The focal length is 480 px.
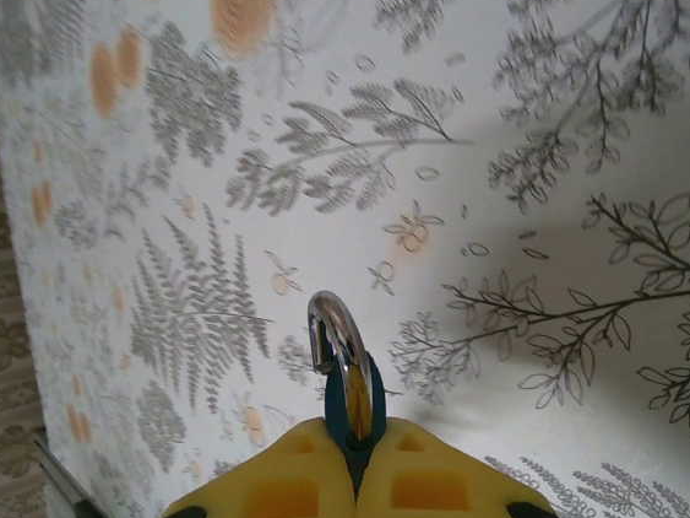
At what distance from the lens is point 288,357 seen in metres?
0.178

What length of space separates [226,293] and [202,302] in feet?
0.075

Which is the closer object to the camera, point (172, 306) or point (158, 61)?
point (158, 61)

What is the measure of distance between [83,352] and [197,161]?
0.261m

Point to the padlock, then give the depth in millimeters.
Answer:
(348,402), 85 millimeters

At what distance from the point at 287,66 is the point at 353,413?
11.7 centimetres

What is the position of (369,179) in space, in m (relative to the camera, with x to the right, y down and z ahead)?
(0.007, -0.022, 0.137)

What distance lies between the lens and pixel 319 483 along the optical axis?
69mm

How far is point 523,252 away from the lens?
0.106m

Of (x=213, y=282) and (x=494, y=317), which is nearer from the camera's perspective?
(x=494, y=317)

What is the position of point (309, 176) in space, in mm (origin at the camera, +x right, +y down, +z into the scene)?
(-11, -27, 155)

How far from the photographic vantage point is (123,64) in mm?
251

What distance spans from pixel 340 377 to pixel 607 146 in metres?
0.067

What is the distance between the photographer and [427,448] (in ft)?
0.256

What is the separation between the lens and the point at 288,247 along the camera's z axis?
0.553ft

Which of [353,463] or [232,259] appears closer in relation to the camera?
[353,463]

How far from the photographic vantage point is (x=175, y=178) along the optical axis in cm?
22.4

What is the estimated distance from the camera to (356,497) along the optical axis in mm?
66
